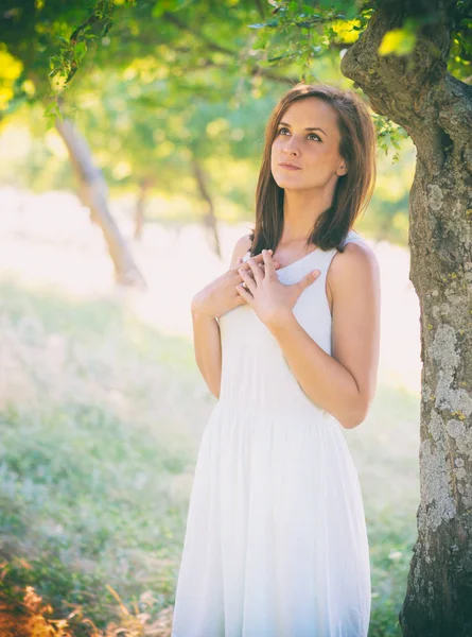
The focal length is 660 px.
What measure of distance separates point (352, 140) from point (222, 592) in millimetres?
1855

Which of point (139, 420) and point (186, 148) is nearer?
point (139, 420)

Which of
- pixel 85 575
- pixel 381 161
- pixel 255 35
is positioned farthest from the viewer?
pixel 381 161

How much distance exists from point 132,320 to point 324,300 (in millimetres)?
8109

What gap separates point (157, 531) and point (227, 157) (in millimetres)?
14296

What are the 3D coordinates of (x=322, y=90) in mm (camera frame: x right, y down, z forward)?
(338, -883, 2551)

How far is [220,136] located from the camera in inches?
680

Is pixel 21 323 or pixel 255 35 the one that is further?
pixel 21 323

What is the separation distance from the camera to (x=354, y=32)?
308cm

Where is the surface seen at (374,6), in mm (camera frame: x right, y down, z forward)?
(473, -1059, 2236)

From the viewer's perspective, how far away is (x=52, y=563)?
13.5 feet

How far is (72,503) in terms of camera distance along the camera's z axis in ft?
17.1

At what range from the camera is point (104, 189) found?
1127 cm

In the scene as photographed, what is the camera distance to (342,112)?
2535 mm

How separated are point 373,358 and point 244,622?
3.60 feet

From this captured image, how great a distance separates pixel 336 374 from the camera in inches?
91.4

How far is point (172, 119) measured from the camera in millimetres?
16484

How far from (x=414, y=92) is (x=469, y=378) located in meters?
0.99

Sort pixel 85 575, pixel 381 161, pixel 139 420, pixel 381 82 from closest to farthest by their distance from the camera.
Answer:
pixel 381 82
pixel 85 575
pixel 139 420
pixel 381 161

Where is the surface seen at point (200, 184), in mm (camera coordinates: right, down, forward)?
(-1018, -3901, 19109)

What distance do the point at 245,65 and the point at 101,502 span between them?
12.2 feet

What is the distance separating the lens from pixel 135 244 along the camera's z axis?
22.8 meters
